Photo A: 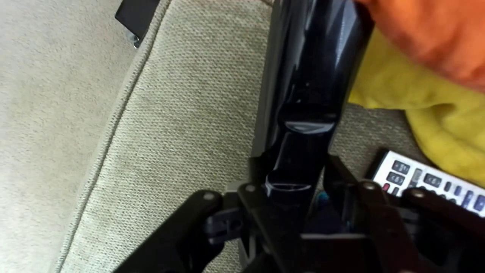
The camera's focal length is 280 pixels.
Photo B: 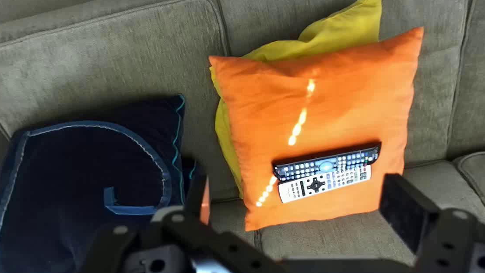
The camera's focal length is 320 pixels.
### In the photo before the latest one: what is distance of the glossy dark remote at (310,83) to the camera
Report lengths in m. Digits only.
0.126

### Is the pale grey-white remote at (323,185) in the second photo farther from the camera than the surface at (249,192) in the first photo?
Yes.

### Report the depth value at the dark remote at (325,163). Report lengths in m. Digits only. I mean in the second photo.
0.636

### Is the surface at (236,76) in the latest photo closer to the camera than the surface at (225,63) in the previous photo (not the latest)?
No.

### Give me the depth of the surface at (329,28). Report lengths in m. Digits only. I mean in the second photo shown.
0.657

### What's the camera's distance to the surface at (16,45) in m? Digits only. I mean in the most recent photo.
0.682

